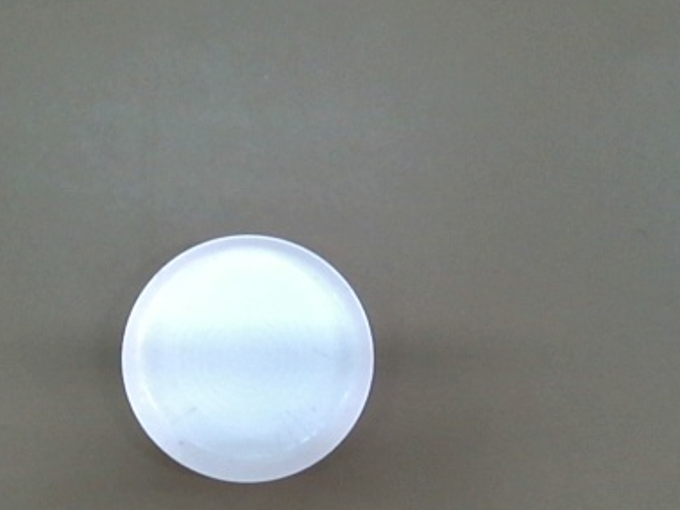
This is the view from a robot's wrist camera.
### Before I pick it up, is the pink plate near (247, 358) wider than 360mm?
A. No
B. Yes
A

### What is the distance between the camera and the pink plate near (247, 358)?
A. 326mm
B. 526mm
B

